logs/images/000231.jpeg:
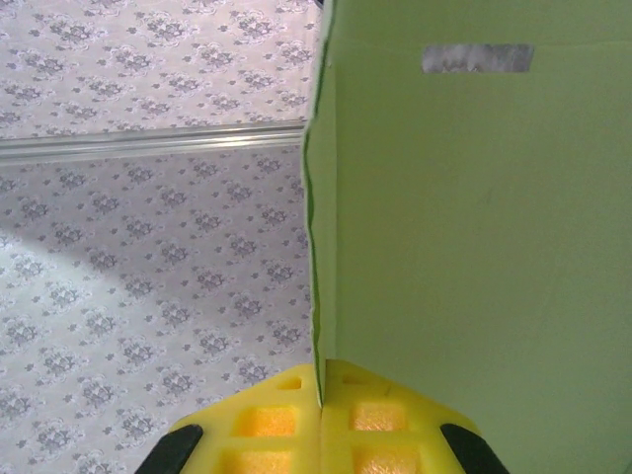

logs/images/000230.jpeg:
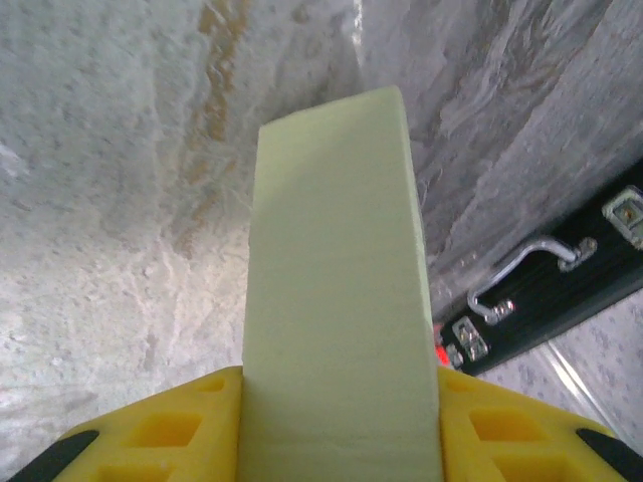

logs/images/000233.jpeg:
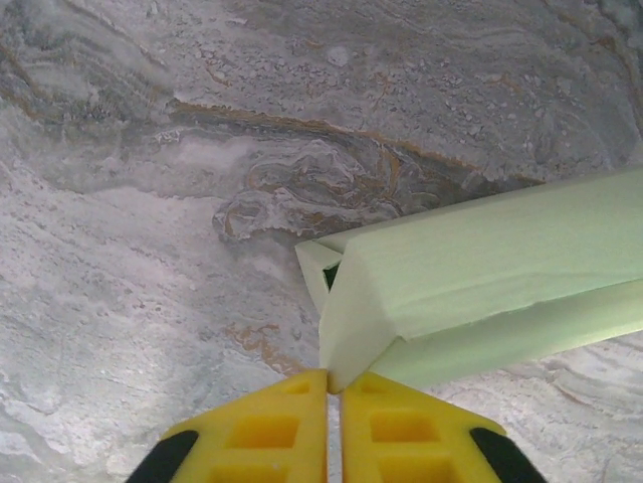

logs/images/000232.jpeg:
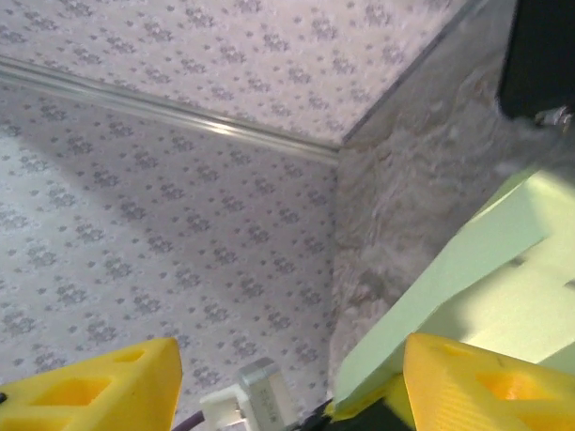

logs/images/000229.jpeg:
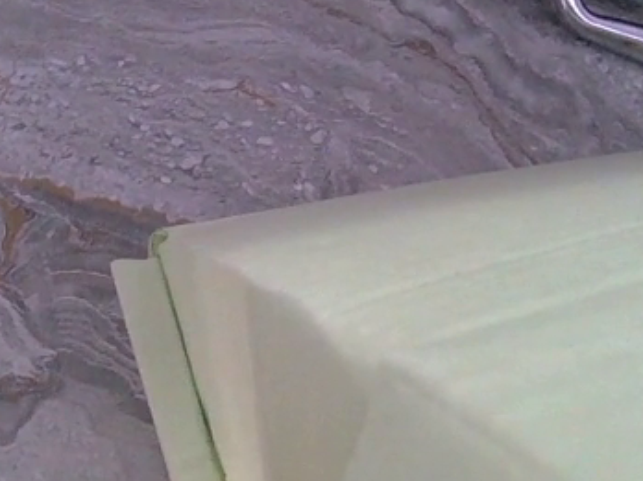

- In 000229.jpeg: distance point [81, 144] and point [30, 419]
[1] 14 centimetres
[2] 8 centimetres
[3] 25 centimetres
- [2] 8 centimetres
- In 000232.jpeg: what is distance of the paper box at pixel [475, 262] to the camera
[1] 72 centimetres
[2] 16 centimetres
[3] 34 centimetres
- [2] 16 centimetres
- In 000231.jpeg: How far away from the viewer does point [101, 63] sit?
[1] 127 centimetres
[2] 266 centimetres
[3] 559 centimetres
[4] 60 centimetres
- [4] 60 centimetres
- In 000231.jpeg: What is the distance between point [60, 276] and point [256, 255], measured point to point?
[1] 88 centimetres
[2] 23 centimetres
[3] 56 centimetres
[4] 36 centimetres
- [4] 36 centimetres
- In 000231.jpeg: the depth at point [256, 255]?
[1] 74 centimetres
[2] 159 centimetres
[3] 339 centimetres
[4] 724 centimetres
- [1] 74 centimetres
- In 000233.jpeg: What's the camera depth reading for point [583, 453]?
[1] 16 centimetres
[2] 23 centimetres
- [2] 23 centimetres
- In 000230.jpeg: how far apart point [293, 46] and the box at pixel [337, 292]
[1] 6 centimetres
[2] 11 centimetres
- [1] 6 centimetres
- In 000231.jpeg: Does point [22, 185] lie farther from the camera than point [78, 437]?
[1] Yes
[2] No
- [1] Yes
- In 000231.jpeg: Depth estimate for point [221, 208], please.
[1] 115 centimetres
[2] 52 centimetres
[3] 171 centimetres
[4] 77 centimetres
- [4] 77 centimetres
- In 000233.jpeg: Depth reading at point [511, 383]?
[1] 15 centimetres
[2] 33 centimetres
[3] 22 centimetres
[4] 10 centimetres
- [3] 22 centimetres
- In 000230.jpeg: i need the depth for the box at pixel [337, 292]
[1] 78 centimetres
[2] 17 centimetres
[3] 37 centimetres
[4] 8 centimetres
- [4] 8 centimetres
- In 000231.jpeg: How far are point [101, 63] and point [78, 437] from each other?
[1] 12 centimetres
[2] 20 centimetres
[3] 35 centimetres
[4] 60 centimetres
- [4] 60 centimetres
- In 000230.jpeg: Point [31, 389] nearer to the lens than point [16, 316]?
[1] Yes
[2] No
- [2] No
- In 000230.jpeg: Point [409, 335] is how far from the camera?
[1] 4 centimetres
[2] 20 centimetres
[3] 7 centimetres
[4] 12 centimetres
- [3] 7 centimetres
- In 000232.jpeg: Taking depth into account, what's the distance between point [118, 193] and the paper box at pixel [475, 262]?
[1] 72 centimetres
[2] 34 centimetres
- [1] 72 centimetres
